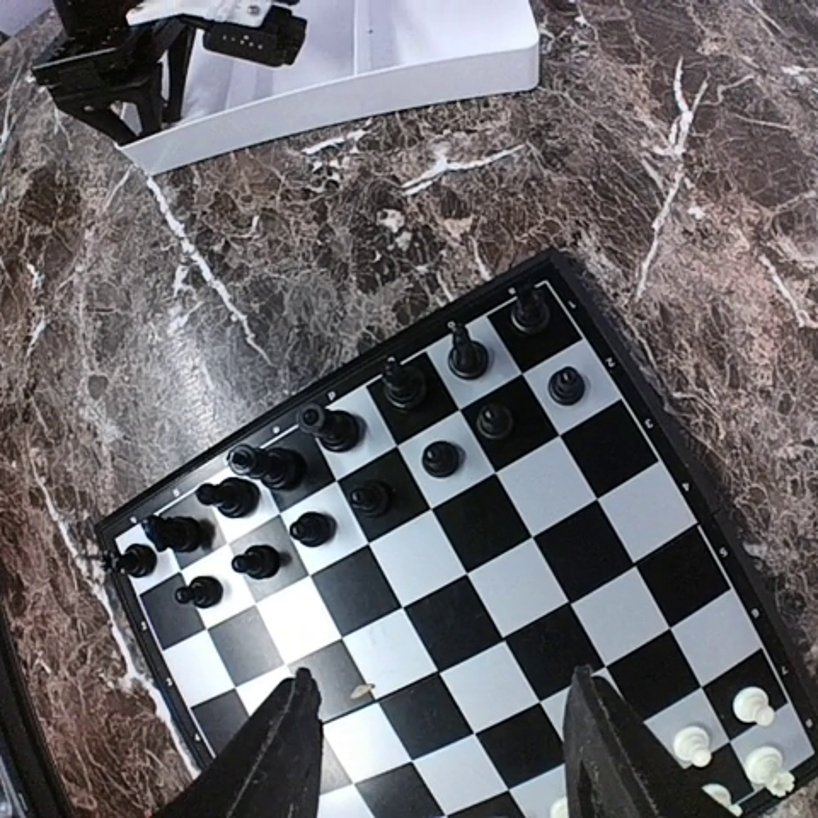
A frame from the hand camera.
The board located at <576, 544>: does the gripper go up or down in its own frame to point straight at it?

In the gripper frame, pointing straight at the board located at <576, 544> requires the gripper to move down.

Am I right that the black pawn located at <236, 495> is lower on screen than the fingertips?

No.

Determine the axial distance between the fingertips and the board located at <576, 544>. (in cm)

Still 12.7cm.

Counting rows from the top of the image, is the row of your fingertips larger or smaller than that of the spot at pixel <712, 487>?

The row number is larger for the fingertips.

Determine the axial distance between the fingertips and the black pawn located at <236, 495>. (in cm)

Still 14.9cm.

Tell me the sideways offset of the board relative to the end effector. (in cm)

It's 5.6cm right.

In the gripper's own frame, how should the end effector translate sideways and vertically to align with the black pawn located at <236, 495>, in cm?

The in-plane displacement from the gripper axis to the black pawn located at <236, 495> amounts to 9.4cm left and 5.6cm down.

